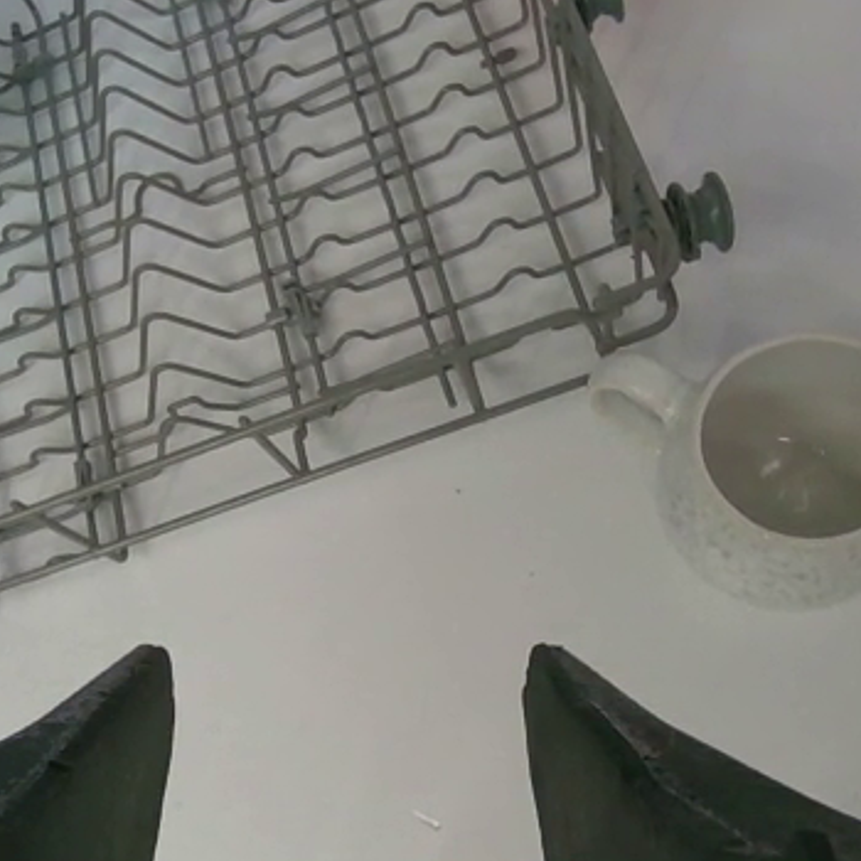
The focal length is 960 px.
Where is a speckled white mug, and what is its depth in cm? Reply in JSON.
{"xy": [793, 480], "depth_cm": 39.9}
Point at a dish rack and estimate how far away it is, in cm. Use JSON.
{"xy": [291, 217], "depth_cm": 50.3}
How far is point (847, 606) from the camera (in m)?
0.383
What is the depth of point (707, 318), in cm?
43.2
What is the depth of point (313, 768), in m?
0.420
